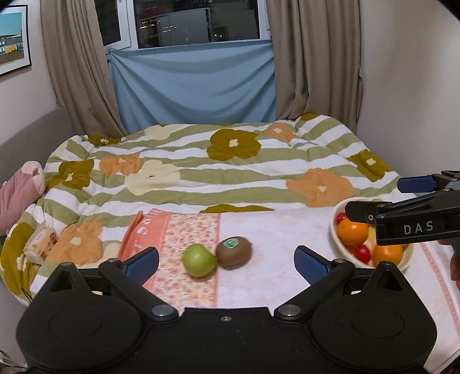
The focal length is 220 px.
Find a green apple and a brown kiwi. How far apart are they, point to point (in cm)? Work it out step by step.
Green apple: at (198, 261), depth ≈ 31.6 cm
Brown kiwi: at (233, 251), depth ≈ 33.5 cm
Offset in the image plane ≈ 5.5 cm
Depth offset = 33.5 − 31.6 = 1.9 cm
Straight-line distance = √(offset in the image plane² + depth offset²) = √(5.5² + 1.9²) = 5.8 cm
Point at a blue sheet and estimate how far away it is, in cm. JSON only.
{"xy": [213, 83], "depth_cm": 132.2}
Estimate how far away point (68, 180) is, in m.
0.82
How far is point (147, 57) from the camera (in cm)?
115.6
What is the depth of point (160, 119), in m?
1.45
